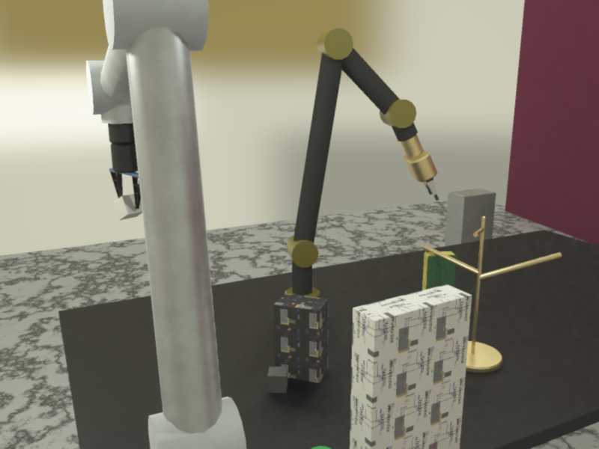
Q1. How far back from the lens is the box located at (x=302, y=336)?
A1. 114.0cm

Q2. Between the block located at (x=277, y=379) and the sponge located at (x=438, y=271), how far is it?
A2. 45.8cm

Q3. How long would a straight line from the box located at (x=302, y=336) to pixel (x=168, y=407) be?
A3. 42.4cm

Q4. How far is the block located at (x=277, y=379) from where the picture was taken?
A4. 111.4cm

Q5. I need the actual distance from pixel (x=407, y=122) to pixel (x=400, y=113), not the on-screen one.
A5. 3.1cm

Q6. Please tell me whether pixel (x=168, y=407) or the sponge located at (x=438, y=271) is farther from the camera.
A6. The sponge located at (x=438, y=271)

